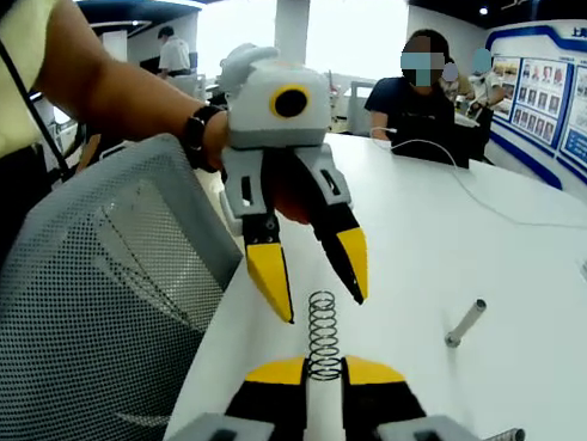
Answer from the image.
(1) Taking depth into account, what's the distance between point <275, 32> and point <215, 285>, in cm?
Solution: Around 495.3 centimetres, point to point.
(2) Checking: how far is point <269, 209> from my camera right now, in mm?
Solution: Estimated at 168 millimetres.
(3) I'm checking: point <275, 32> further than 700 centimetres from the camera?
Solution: Nope.
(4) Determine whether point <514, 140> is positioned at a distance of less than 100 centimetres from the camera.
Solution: Nope.
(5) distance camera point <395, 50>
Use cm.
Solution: Maybe 344.6 centimetres.
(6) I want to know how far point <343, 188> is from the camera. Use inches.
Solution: 7.3 inches, roughly.
